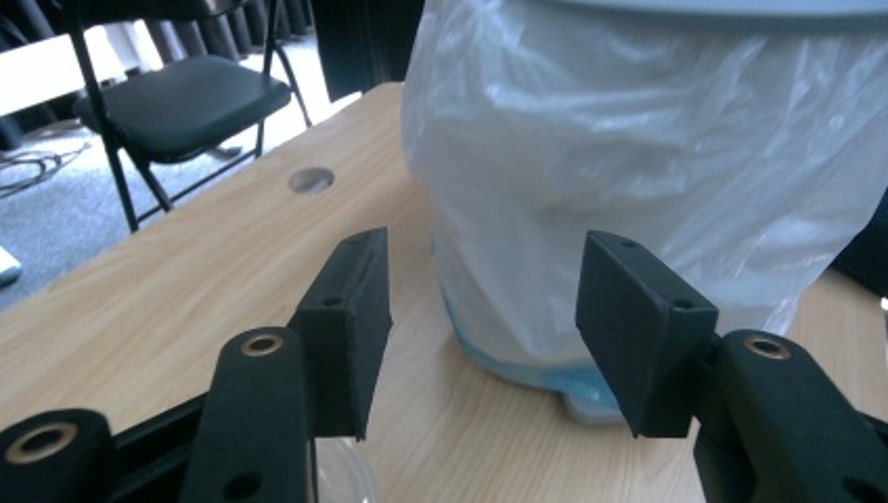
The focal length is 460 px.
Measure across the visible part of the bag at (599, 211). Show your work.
Physical span ≈ 18.1 cm
Edges: (436, 211), (874, 211)
Span in pixels = 874 − 436 = 438 px
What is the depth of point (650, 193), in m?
0.168
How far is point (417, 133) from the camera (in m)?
0.193
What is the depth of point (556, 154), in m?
0.160
